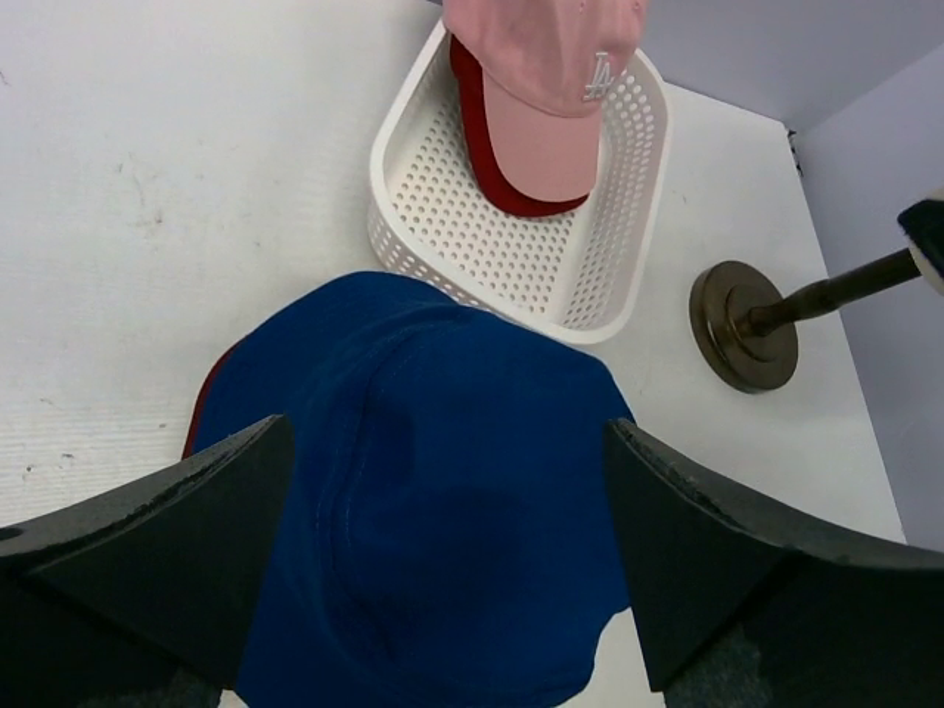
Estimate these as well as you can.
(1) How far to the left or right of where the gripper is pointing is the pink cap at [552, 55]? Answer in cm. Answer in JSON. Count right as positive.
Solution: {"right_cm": 6.4}
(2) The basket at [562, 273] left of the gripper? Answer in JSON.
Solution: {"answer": false}
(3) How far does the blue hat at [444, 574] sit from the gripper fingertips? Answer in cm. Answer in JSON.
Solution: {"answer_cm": 6.5}
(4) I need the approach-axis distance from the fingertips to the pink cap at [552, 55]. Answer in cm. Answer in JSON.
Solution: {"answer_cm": 39.0}
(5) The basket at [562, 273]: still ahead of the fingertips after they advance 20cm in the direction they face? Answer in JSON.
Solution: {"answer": true}
